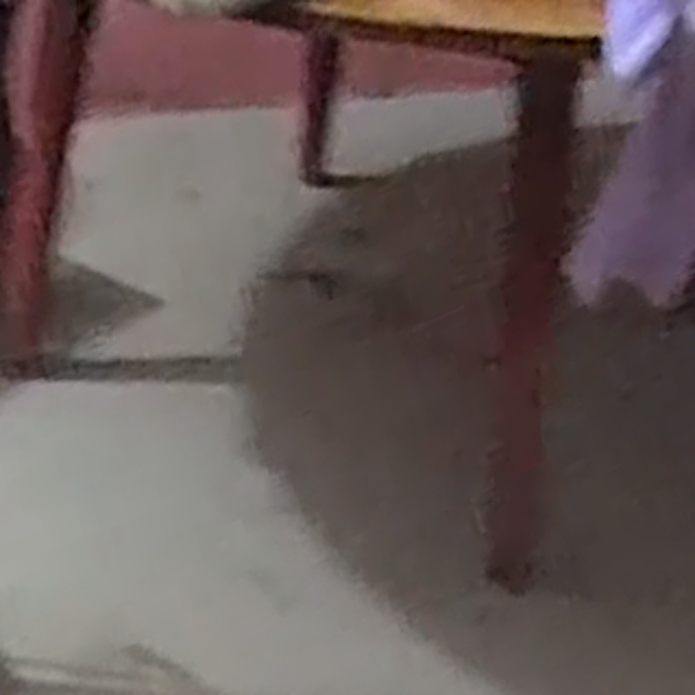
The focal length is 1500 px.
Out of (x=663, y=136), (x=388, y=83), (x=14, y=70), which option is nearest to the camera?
(x=663, y=136)

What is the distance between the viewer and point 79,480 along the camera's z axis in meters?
1.666

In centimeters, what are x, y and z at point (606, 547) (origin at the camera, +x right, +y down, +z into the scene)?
(29.0, 22.4, 166.0)

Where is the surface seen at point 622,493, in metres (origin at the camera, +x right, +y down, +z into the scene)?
(0.292, 0.155, 1.582)

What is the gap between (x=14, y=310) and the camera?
1.636 m

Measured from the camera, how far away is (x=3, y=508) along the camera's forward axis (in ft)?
5.549

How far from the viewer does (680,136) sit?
103.0 centimetres

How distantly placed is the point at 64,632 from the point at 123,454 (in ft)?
0.696

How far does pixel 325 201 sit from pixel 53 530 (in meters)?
0.634

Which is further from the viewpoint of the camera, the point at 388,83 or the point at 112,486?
the point at 388,83

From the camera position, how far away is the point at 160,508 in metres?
1.648

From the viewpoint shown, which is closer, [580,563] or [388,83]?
[580,563]

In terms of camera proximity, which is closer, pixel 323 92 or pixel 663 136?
pixel 663 136

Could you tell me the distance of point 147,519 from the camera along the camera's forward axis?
1.650m

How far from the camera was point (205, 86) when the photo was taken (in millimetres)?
1878

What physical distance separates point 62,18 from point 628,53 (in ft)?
2.338

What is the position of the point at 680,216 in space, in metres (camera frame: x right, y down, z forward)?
(0.242, -0.095, 1.085)

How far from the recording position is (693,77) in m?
0.983

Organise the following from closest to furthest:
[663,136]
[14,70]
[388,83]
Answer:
[663,136] < [14,70] < [388,83]

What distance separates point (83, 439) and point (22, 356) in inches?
4.68

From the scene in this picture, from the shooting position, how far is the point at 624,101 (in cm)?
97.6

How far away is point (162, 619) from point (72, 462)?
200 mm

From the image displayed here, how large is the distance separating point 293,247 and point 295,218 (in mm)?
62
